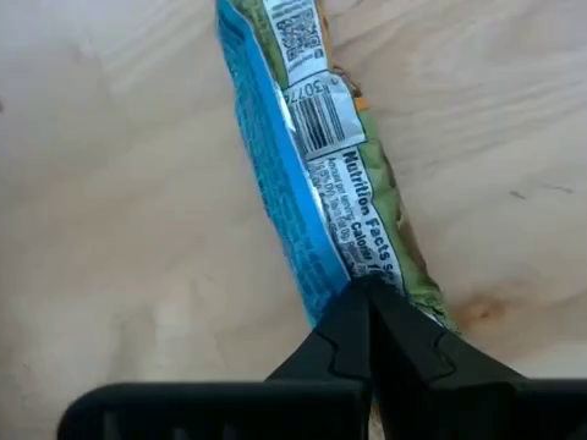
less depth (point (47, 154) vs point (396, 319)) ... point (396, 319)
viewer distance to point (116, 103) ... 0.137 m
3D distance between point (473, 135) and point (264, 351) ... 0.091 m
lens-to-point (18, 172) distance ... 0.144 m
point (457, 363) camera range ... 0.060 m
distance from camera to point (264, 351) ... 0.124 m
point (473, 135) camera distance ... 0.111 m
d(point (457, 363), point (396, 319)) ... 0.020 m
